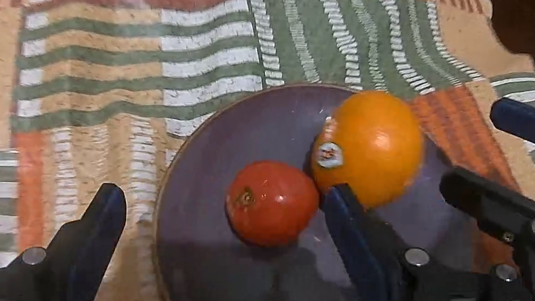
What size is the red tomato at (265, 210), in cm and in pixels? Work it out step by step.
Physical size ≈ 4.4 cm
Edge pixels: (248, 242), (290, 166)
Size in the image = √((290 − 248)² + (242 − 166)²) = 87 px
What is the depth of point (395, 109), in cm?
15.3
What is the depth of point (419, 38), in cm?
29.6
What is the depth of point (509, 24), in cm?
136.5
